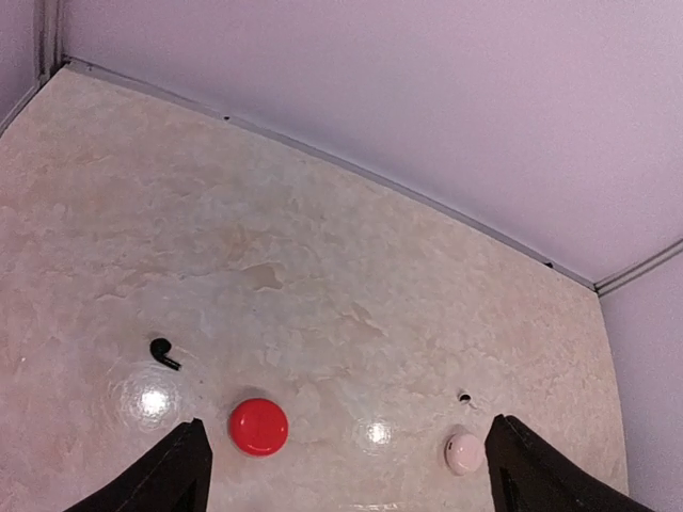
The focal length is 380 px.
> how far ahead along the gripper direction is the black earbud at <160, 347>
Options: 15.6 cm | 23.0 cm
15.6 cm
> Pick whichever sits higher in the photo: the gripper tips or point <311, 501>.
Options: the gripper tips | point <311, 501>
the gripper tips
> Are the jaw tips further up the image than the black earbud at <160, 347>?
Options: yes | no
no
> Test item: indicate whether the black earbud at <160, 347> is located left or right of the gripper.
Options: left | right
left
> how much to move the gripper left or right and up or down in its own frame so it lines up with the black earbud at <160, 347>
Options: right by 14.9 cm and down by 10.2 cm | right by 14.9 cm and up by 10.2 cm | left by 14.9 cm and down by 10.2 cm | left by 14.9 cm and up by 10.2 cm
left by 14.9 cm and down by 10.2 cm
